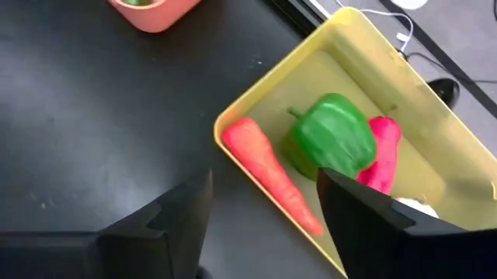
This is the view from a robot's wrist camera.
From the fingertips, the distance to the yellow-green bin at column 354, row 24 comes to 0.210 m.
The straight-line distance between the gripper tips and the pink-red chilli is 0.194 m.
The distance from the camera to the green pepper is 0.213 m.
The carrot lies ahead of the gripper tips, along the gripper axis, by 0.114 m.
